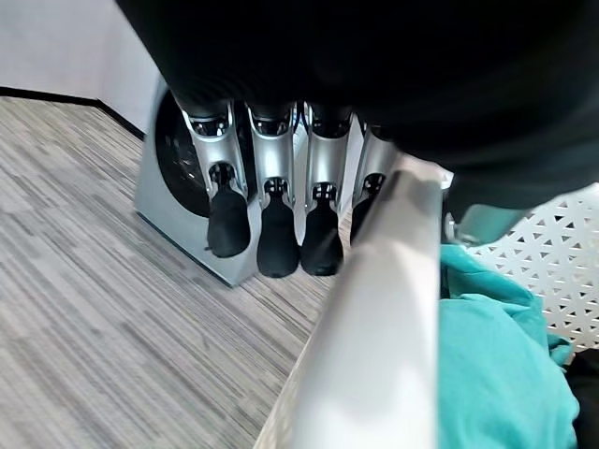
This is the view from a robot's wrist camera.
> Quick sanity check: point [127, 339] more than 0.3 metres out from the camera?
Yes.
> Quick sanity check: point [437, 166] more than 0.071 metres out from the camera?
Yes.
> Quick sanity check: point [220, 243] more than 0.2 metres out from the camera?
No.
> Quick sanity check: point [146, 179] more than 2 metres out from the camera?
No.
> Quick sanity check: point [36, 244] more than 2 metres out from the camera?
No.
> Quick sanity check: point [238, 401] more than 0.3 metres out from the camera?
Yes.
